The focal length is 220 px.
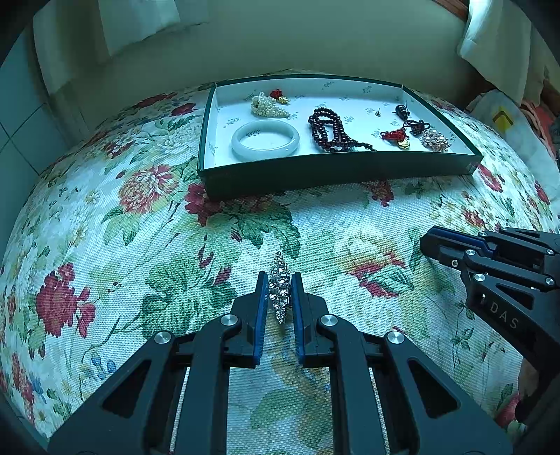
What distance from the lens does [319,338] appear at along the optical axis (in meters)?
0.073

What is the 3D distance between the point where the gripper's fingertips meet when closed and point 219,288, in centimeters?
3.9

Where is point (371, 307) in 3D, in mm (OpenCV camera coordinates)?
(59, 52, 122)

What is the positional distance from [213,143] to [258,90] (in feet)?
0.462

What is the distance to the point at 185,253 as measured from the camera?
14.4 cm

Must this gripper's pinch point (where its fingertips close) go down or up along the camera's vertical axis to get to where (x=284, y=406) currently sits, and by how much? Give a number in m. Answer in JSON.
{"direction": "down", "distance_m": 0.065}

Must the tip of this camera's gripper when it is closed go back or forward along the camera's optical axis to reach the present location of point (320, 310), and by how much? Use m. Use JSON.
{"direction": "back", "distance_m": 0.043}

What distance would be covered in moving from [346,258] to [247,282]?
6.8 cm

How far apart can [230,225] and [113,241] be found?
0.110 meters

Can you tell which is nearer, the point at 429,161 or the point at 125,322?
the point at 125,322

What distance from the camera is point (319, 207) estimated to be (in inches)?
6.57

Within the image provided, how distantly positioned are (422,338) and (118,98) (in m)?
0.722

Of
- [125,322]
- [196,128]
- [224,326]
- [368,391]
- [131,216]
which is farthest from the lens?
[196,128]

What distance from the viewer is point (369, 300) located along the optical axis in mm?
124

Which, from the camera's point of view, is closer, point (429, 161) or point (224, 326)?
point (224, 326)

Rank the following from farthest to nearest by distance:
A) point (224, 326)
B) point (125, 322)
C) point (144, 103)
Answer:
point (144, 103) → point (125, 322) → point (224, 326)

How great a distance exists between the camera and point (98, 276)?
5.08 inches

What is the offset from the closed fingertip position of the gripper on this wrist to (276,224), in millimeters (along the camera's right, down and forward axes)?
(-2, -36, 27)

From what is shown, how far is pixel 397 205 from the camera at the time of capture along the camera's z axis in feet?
0.551

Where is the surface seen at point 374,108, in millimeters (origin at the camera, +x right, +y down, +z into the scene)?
(148, -184, 277)

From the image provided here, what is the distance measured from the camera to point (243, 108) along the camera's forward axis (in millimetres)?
264

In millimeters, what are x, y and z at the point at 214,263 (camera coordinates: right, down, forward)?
(-45, 25, 140)

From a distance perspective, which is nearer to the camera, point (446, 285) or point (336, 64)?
point (446, 285)

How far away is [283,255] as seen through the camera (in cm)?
14.3

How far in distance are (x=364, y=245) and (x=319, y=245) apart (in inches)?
1.32

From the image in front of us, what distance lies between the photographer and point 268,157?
0.191 metres

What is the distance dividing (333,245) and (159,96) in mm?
517
